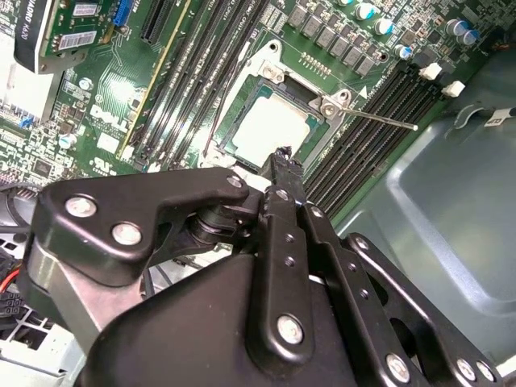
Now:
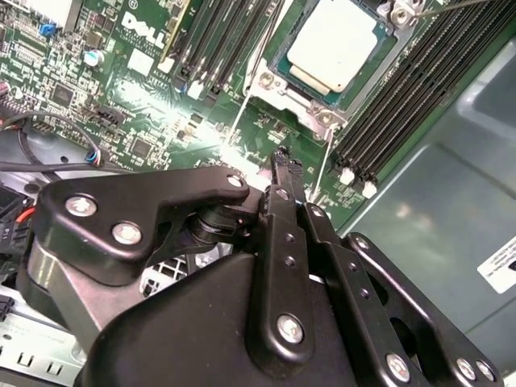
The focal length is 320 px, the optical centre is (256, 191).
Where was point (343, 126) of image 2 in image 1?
hidden
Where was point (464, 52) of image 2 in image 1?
[389, 135]
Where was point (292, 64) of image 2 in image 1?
[237, 148]
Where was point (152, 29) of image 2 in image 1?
[116, 117]
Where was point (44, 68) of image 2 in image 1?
[26, 147]
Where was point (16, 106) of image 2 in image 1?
[3, 176]
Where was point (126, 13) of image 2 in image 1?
[94, 105]
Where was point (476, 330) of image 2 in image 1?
out of view
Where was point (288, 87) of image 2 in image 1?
[236, 164]
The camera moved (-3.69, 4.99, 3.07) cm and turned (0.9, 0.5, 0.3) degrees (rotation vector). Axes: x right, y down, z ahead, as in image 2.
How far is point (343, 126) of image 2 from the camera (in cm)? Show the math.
Same point in image 1: hidden, so can't triangulate
Depth ≈ 21.3 cm
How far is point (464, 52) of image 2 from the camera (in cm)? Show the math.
Same point in image 1: (389, 135)
Lens distortion: small
With the camera's turn undone = (389, 135) rotated by (-0.9, -0.5, -0.3) degrees = (385, 140)
Parallax in y = 140 - 52 = 88 px
Pixels from centre = 140 - 191 = -51 px
Depth = (focal length * move down - pixels from centre * move ahead) / parallax = (320 * 4.99 - (-51) * 3.07) / 88 = (1596.8 - (-156.57)) / 88 = 1753.37 / 88 = 19.9 cm
